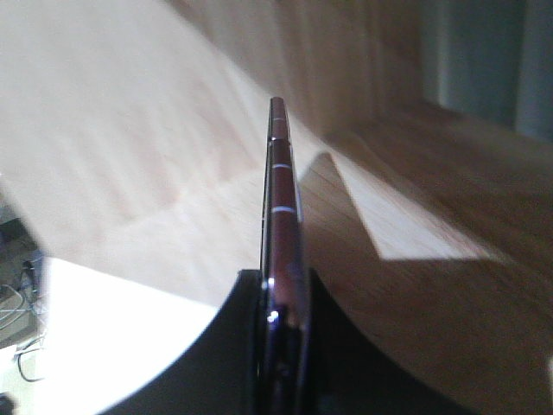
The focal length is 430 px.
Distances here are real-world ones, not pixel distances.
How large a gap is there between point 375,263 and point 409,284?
2.1cm

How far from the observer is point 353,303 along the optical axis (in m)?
0.198

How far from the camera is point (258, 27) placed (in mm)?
265

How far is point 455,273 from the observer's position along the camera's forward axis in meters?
0.198

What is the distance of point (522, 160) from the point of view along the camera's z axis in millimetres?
254

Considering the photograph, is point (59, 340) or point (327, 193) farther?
point (327, 193)

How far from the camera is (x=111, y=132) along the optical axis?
0.254 m

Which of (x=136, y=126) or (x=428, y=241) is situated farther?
(x=136, y=126)

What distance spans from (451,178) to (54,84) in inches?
9.10

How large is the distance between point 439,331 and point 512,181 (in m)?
0.114

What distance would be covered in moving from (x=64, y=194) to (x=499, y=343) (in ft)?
0.783

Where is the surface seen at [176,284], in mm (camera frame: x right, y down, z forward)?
(-55, 50, 237)

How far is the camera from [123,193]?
272 millimetres

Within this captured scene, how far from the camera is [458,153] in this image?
0.905 feet

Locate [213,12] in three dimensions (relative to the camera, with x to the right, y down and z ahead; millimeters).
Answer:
(-37, -106, 250)

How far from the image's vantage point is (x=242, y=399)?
61 millimetres

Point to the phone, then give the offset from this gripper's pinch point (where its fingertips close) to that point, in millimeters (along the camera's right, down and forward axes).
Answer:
(281, 208), offset (1, -27, -22)

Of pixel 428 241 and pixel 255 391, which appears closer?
pixel 255 391

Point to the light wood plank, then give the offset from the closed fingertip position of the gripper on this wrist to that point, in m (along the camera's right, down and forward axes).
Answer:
[130,156], offset (-0.090, -0.053, 0.144)
